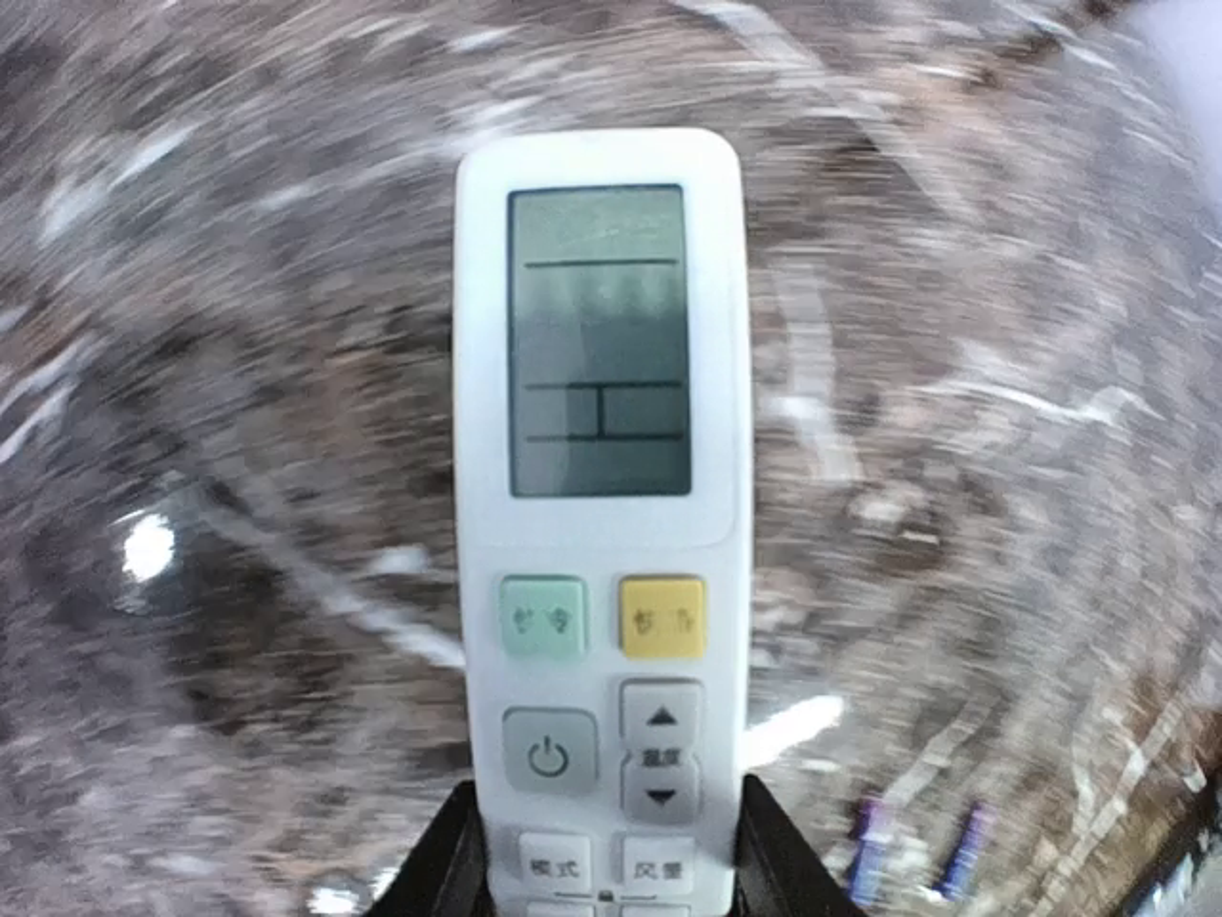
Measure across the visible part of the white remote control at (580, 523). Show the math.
True size ≈ 3.5 cm
Edge pixels: (458, 526), (752, 521)
Size in the image = √((752 − 458)² + (526 − 521)²) = 294 px
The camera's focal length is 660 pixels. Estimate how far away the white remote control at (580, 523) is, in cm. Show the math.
Distance = focal length × true size / size in the image = 660 × 3.5 / 294 = 7.9 cm
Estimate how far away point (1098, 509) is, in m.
0.252
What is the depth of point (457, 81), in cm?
15.8
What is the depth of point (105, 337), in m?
0.124
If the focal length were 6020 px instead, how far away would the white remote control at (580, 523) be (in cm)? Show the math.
Distance = focal length × true size / size in the image = 6020 × 3.5 / 294 = 71.7 cm
